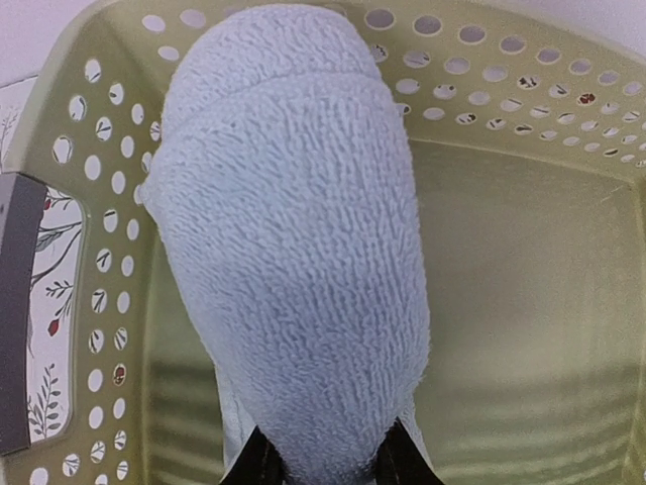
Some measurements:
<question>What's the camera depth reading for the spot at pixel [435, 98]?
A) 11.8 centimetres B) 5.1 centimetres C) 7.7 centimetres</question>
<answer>A) 11.8 centimetres</answer>
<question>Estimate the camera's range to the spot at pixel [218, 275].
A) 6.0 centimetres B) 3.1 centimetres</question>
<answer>A) 6.0 centimetres</answer>
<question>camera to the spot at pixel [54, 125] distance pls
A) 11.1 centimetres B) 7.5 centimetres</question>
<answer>B) 7.5 centimetres</answer>
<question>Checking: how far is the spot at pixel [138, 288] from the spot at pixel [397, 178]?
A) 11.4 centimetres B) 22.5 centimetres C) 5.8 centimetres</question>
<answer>A) 11.4 centimetres</answer>
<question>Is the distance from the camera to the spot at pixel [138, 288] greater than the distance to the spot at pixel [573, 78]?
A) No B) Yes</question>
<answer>B) Yes</answer>
